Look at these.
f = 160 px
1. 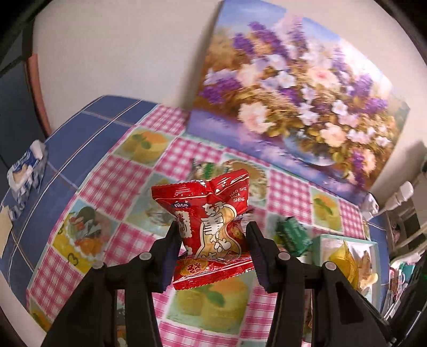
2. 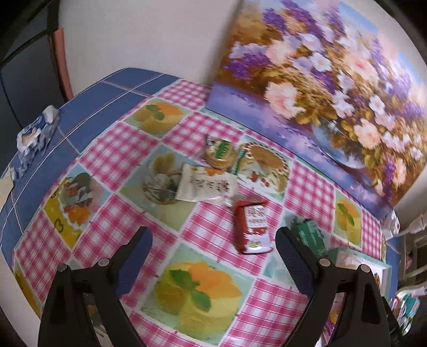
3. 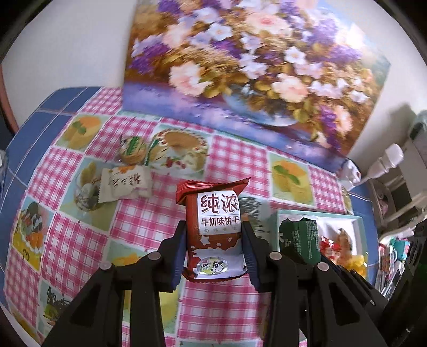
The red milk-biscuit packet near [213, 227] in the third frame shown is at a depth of 0.110 metres.
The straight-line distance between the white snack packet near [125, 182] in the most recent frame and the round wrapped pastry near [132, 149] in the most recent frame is 0.063 metres.
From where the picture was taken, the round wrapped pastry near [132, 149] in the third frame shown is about 0.248 metres away.
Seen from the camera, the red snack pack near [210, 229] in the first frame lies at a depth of 0.098 metres.
